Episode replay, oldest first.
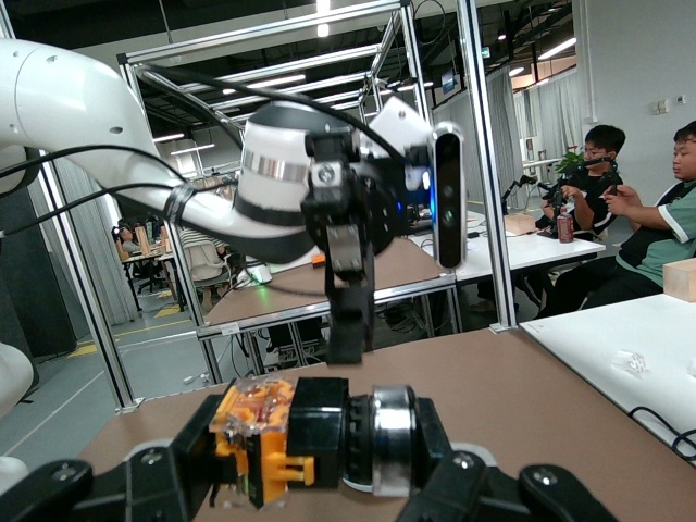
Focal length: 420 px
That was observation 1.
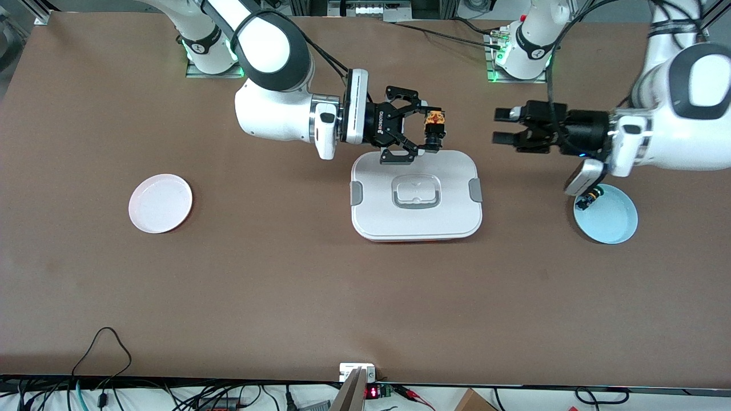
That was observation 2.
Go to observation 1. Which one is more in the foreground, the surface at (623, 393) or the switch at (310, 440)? the switch at (310, 440)
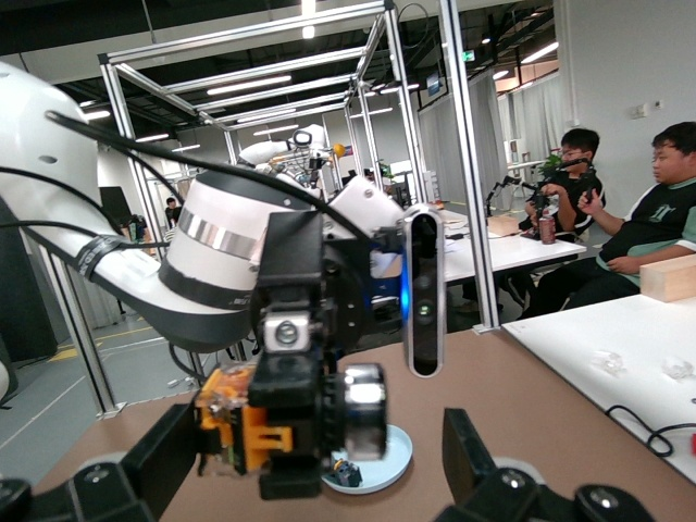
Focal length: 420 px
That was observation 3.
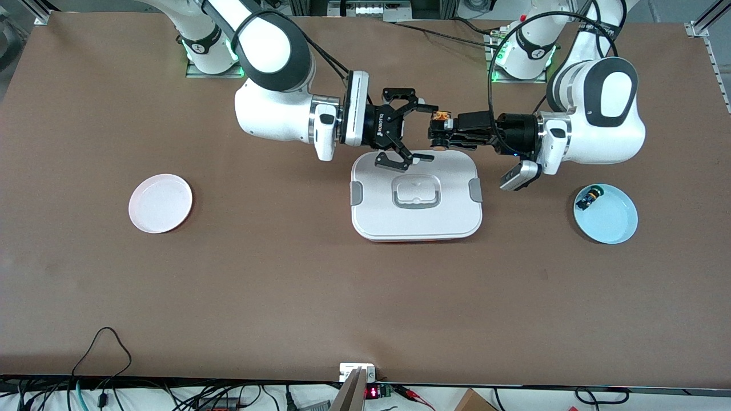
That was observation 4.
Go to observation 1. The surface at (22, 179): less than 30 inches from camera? yes
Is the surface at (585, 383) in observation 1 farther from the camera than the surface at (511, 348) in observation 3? no
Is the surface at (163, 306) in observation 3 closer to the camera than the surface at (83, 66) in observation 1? yes
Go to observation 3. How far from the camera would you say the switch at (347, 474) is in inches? approx. 29.5 inches
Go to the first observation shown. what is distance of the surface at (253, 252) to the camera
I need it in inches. approx. 17.0 inches
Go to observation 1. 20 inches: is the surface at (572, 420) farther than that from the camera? yes
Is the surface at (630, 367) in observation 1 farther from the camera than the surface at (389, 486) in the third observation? yes
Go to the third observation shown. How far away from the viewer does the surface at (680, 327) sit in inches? approx. 41.4 inches
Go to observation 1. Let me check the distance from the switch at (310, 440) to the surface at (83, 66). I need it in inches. approx. 18.0 inches
